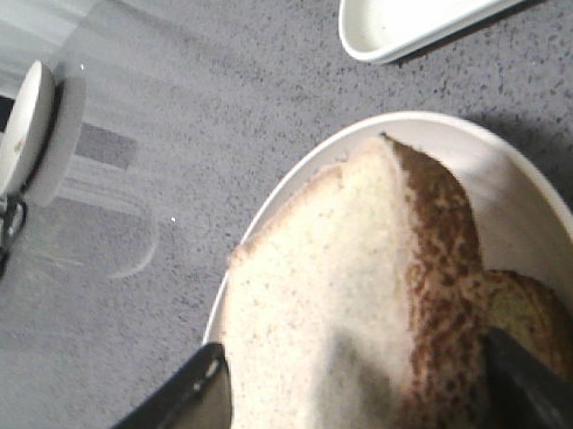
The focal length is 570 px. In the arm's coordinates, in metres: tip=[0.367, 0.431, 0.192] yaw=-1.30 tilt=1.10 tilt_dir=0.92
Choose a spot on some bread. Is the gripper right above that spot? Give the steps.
Bread: at (363, 300)
Spot straight below the gripper: (360, 379)
Offset right in the image ≈ 0.004 m
Offset up in the image ≈ 0.015 m
Image right, in the arm's axes = (cos(yaw), sin(yaw)) = (cos(-1.30), sin(-1.30)) = (0.267, -0.964)
Image up, in the arm's axes = (-sin(yaw), cos(yaw)) = (0.964, 0.267)
Move = offset right × image right + offset up × image up = 0.004 × (0.267, -0.964) + 0.015 × (0.964, 0.267) = (0.016, 0.000) m
Goal = tip + move = (0.367, 0.431) + (0.016, 0.000) = (0.383, 0.431) m
Length of the move = √(0.016² + 0.000²) = 0.016 m
Lined up (within 0.02 m)? 0.016 < 0.02, so yes
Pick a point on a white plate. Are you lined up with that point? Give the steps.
White plate: at (531, 236)
Spot straight below the gripper: (360, 379)
Offset right in the image ≈ 0.006 m
Offset up in the image ≈ 0.045 m
Image right, in the arm's axes = (cos(yaw), sin(yaw)) = (cos(-1.30), sin(-1.30)) = (0.267, -0.964)
Image up, in the arm's axes = (-sin(yaw), cos(yaw)) = (0.964, 0.267)
Move = offset right × image right + offset up × image up = 0.006 × (0.267, -0.964) + 0.045 × (0.964, 0.267) = (0.045, 0.006) m
Goal = tip + move = (0.367, 0.431) + (0.045, 0.006) = (0.412, 0.437) m
Length of the move = √(0.045² + 0.006²) = 0.045 m
Lined up (within 0.02 m)? 0.045 ≥ 0.02, so no
